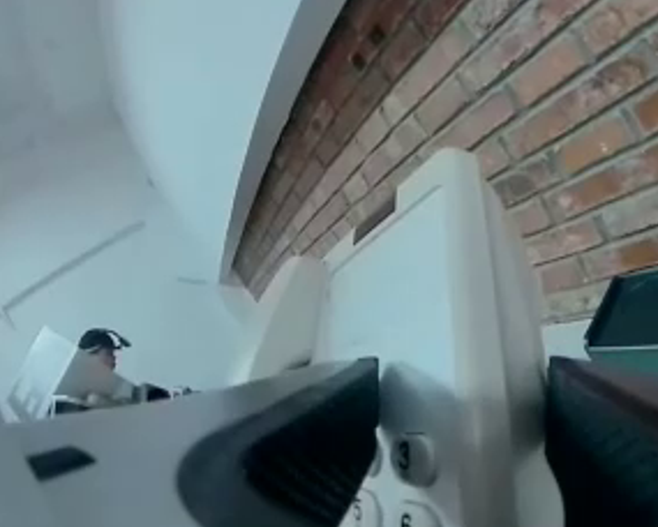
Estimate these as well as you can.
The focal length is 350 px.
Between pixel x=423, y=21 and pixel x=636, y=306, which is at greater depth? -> pixel x=423, y=21
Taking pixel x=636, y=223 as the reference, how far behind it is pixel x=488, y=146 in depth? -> 131 mm
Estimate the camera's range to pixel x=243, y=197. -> 1222 mm
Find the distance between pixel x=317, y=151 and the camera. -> 882 mm
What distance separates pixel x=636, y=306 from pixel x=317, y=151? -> 772 mm
